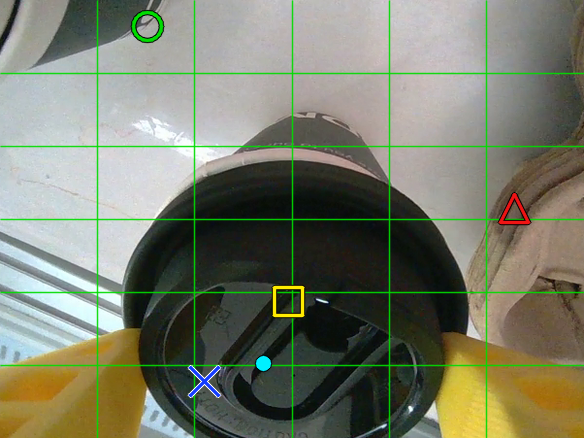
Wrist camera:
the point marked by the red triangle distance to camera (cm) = 15
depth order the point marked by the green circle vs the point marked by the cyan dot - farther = point marked by the green circle
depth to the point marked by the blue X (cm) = 9
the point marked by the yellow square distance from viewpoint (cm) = 8
